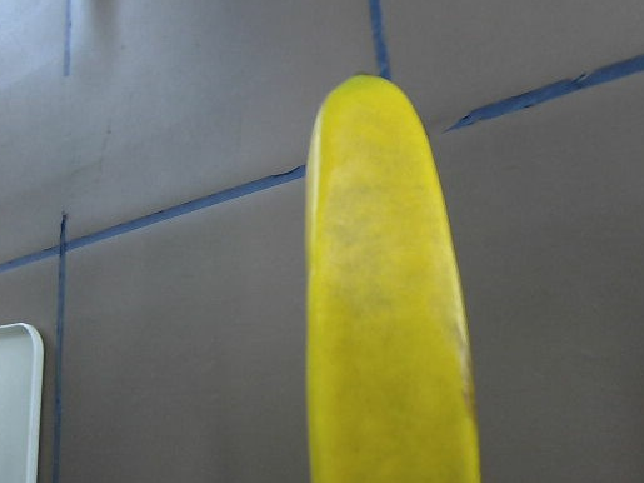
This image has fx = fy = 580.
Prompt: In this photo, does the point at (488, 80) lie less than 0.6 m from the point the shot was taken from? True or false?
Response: True

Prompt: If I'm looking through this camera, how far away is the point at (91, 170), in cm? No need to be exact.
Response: 60 cm

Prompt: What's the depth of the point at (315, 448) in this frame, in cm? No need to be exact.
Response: 12 cm

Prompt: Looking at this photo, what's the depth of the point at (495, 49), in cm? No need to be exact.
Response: 38 cm

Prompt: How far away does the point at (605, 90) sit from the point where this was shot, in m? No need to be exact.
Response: 0.34 m

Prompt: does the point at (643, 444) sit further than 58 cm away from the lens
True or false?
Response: False

